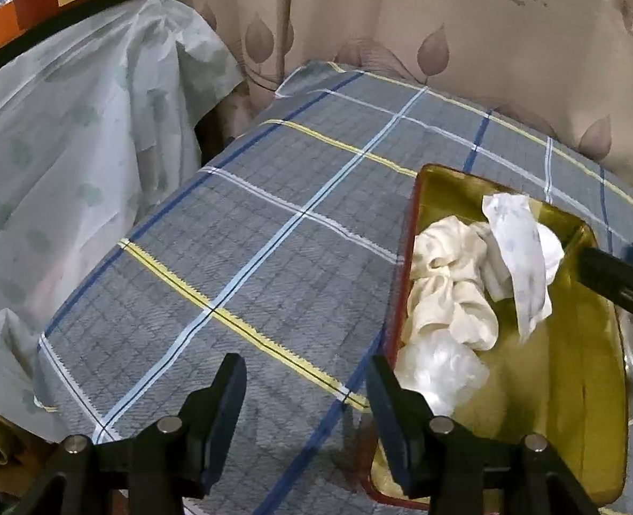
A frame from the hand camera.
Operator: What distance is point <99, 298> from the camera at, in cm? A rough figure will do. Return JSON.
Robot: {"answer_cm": 21}
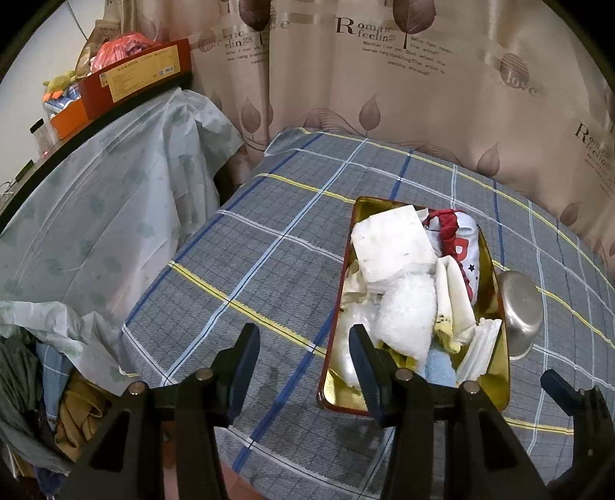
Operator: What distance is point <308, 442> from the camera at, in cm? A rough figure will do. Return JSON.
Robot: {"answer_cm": 16}
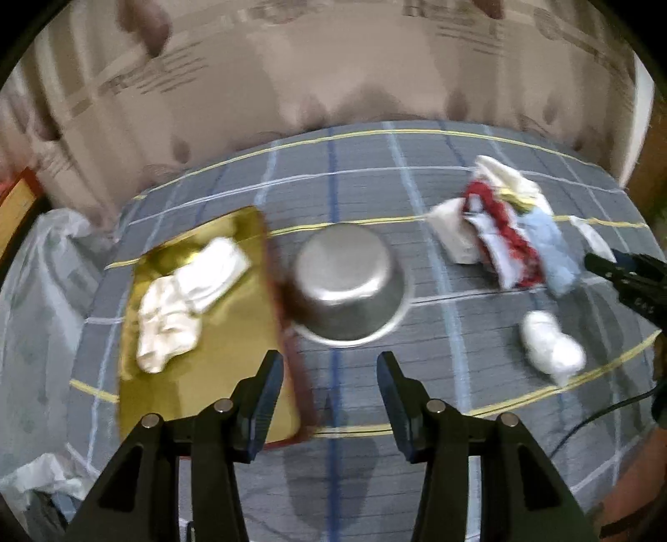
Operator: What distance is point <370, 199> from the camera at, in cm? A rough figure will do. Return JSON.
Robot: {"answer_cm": 31}
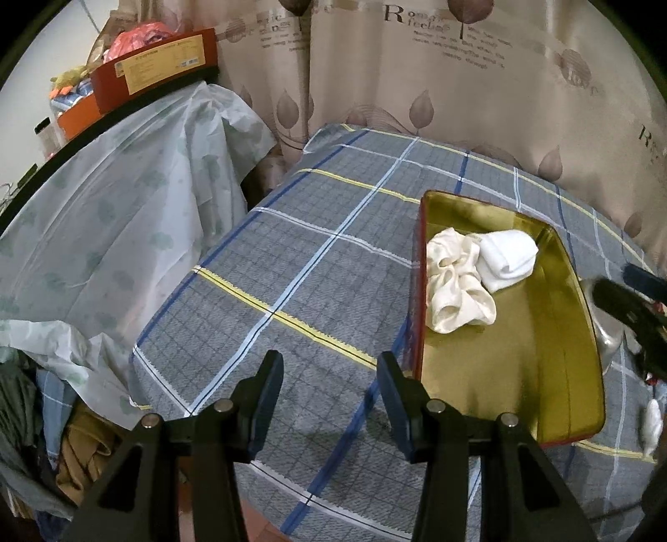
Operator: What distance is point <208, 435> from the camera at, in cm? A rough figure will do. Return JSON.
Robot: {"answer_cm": 6}
